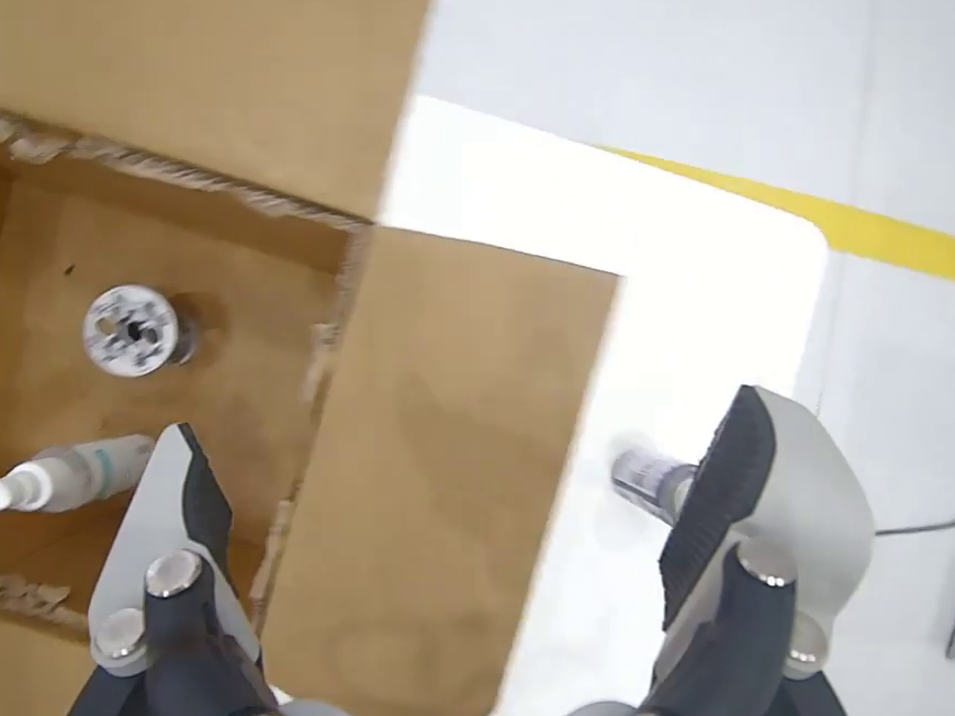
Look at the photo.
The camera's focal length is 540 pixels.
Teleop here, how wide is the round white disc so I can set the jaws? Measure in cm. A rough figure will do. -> 6 cm
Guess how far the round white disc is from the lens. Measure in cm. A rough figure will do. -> 34 cm
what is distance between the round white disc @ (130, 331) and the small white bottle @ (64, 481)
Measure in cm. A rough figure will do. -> 10 cm
